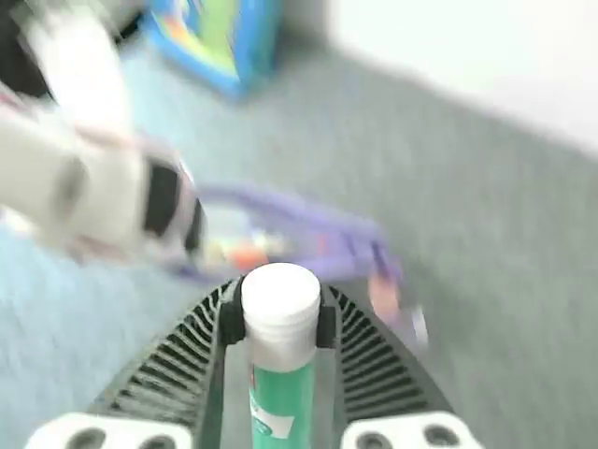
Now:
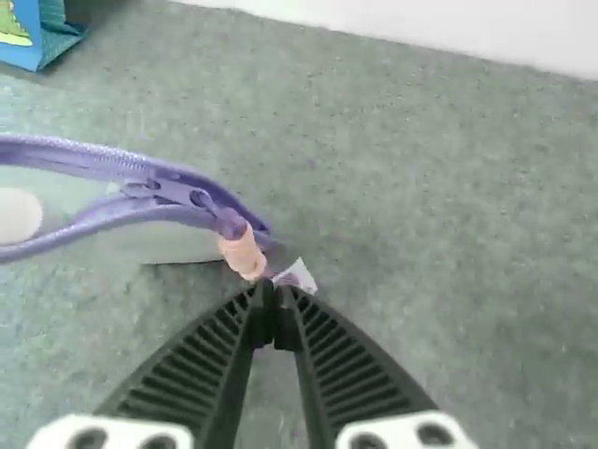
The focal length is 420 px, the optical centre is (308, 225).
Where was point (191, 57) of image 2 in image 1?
[365, 113]
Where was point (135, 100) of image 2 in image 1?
[310, 141]
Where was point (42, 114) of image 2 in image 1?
[231, 135]
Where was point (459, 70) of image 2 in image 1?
out of view
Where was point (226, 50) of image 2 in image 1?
[398, 113]
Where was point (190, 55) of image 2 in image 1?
[364, 111]
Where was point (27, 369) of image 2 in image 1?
hidden
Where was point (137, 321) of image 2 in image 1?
hidden
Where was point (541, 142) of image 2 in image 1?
out of view
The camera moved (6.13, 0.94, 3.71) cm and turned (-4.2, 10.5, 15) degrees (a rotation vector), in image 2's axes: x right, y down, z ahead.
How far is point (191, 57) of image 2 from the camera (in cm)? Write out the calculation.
Same point in image 1: (365, 113)
Lens distortion: small
With the camera's turn undone = (365, 113) rotated by (4.2, -10.5, -15) degrees = (253, 79)
Parallax in x = 253 - 191 = 62 px
Pixels from centre = 253 - 308 = -55 px
Depth = (focal length · move right - pixels from centre · move ahead) / parallax = (420 · 6.13 - (-55) · 3.71) / 62 = (2574.6 - (-204.05)) / 62 = 2778.65 / 62 = 44.8 cm
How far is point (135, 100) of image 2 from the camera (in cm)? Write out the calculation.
Same point in image 1: (310, 141)
Lens distortion: small
With the camera's turn undone = (310, 141) rotated by (4.2, -10.5, -15) degrees = (205, 119)
Parallax in x = 205 - 135 = 70 px
Pixels from centre = 205 - 308 = -103 px
Depth = (focal length · move right - pixels from centre · move ahead) / parallax = (420 · 6.13 - (-103) · 3.71) / 70 = (2574.6 - (-382.13)) / 70 = 2956.73 / 70 = 42.2 cm
